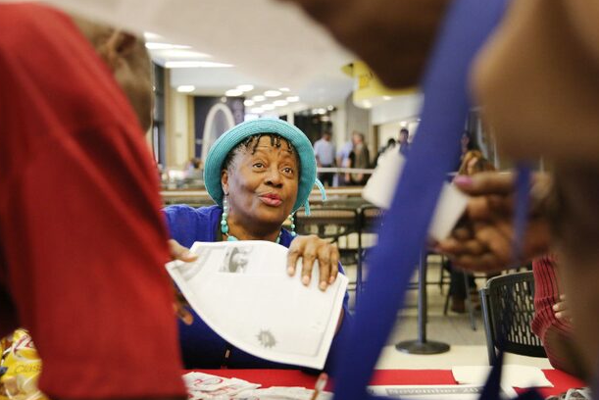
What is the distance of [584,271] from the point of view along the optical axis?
0.48 metres

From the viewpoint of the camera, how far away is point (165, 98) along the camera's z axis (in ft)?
57.6

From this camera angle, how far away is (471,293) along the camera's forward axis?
5418 millimetres

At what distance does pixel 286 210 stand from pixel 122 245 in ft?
4.92

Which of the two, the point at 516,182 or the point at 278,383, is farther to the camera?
the point at 278,383

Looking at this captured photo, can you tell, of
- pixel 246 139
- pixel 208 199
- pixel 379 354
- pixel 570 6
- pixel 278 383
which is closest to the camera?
pixel 570 6

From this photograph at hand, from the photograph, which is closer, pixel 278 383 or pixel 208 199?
pixel 278 383

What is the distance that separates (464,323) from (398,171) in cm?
489

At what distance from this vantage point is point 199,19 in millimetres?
547

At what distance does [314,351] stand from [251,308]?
0.49 feet

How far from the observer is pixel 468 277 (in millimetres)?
5290

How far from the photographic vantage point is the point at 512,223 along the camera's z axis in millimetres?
695

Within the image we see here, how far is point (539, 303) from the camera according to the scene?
5.61ft

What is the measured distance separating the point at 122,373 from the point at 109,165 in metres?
0.18

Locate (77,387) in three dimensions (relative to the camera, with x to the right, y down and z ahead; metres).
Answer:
(-0.19, 0.16, 0.54)

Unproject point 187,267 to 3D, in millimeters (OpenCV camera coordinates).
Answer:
(-231, 139, 1303)

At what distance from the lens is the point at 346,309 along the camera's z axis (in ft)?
5.53

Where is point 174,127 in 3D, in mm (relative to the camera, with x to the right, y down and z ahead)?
(-3811, -2190, 19063)

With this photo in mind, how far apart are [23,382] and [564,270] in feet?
3.64

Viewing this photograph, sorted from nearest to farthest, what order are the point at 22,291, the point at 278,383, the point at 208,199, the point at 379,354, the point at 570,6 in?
1. the point at 570,6
2. the point at 379,354
3. the point at 22,291
4. the point at 278,383
5. the point at 208,199

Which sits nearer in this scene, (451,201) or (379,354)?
(379,354)

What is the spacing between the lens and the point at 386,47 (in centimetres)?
48

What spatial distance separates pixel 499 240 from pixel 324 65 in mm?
269
